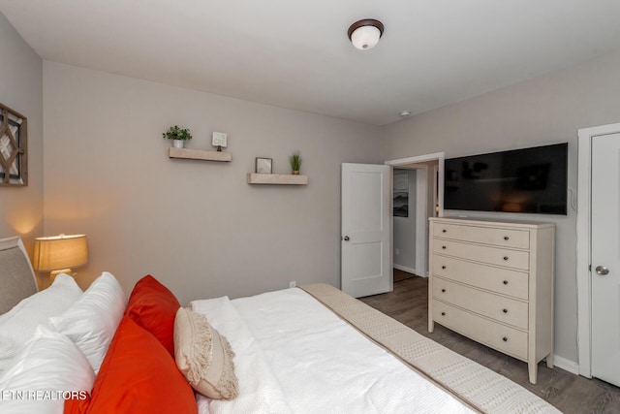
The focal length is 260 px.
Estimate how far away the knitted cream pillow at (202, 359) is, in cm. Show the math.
Edges: (197, 311), (209, 398)
Real size: about 35.6 cm
Apparent size = sqrt((209 - 197)^2 + (398 - 311)^2) = 88 px
Distance from the camera = focal length * real size / apparent size = 260 * 35.6 / 88 = 105.2 cm
